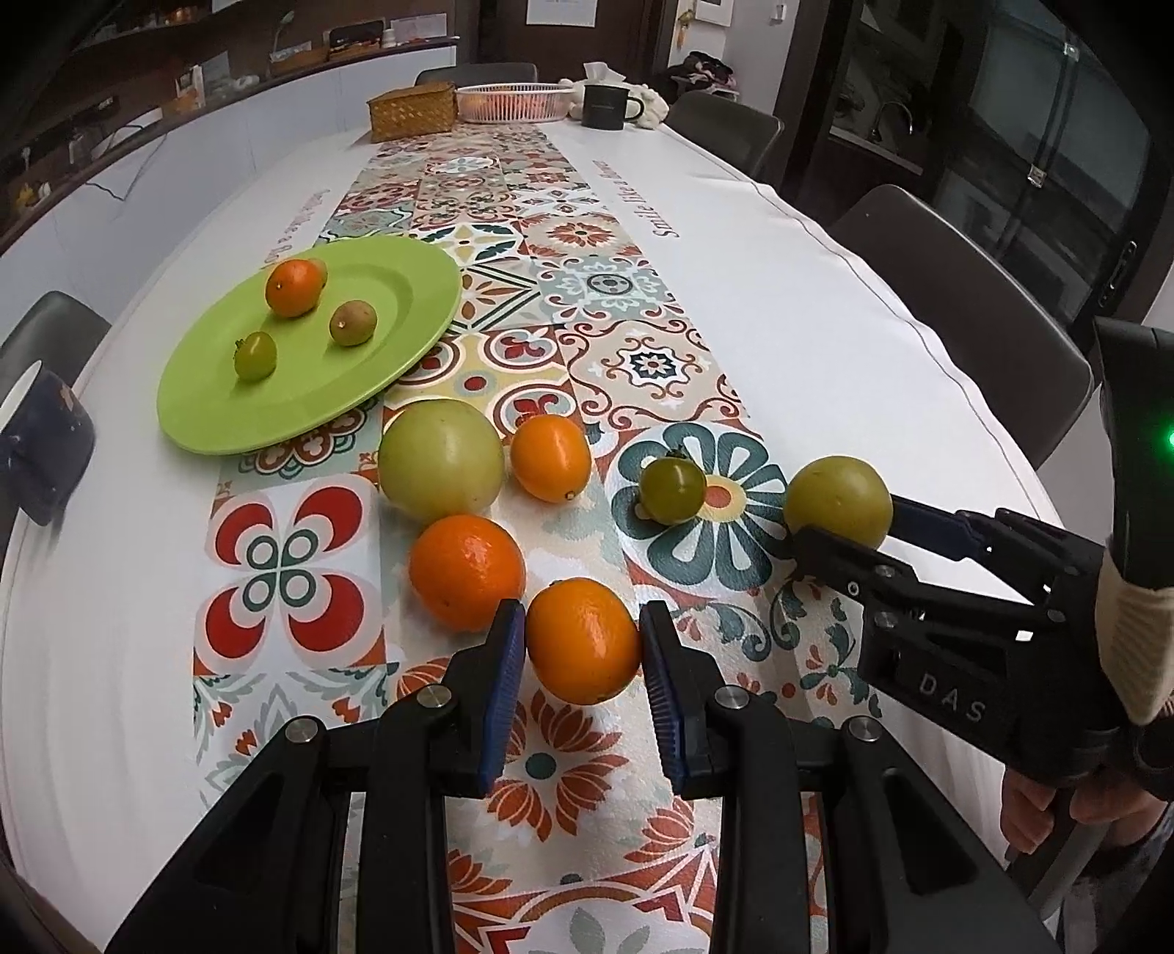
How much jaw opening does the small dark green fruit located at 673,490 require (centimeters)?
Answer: About 2.8 centimeters across.
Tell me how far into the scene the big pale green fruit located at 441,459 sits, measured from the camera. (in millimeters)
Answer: 149 millimeters from the camera.
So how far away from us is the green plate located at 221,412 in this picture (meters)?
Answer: It's 0.193 meters away.
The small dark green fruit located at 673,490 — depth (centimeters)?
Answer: The camera is 17.4 centimeters from the small dark green fruit located at 673,490.
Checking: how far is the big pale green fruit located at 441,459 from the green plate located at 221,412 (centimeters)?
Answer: Around 16.7 centimeters.
